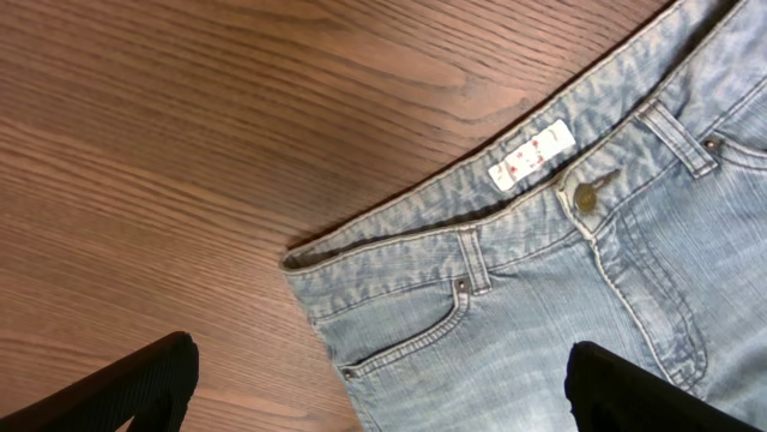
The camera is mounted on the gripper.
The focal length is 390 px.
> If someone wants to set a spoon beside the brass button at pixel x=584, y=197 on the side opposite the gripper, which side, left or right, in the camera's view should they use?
right
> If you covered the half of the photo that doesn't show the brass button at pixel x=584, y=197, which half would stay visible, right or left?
right
